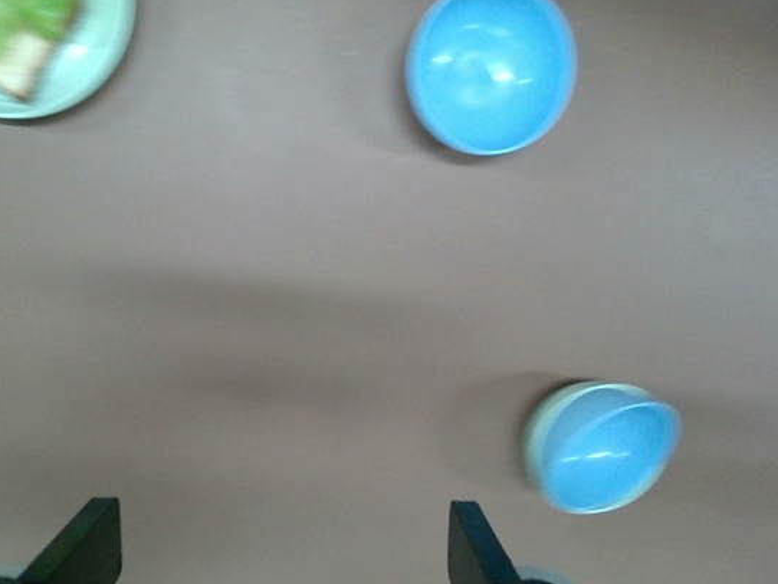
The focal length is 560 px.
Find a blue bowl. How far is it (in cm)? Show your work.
Position in the image: (610, 452)
Endpoints: (531, 414), (657, 478)
Span in pixels = √((657 − 531)² + (478 − 414)²) = 141 px
Real span ≈ 14.1 cm
Distance = focal length × real span / span in pixels = 560 × 14.1 / 141 = 56.0 cm
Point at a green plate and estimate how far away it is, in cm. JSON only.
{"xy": [104, 52], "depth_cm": 44.8}
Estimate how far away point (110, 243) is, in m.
0.492
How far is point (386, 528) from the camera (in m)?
0.586
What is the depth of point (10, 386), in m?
0.509
